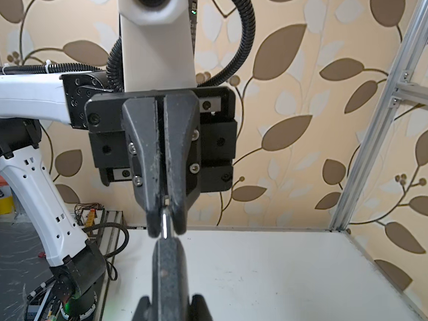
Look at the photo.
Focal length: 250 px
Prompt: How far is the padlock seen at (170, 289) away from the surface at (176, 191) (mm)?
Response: They're about 40 millimeters apart.

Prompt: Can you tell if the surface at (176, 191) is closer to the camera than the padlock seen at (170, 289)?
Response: nope

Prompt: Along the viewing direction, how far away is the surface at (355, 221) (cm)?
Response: That's 88.1 centimeters.

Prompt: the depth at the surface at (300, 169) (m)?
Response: 0.829 meters from the camera.

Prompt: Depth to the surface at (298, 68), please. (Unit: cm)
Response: 70.0 centimeters or so.

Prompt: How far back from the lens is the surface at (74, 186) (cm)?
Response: About 70.2 centimeters.

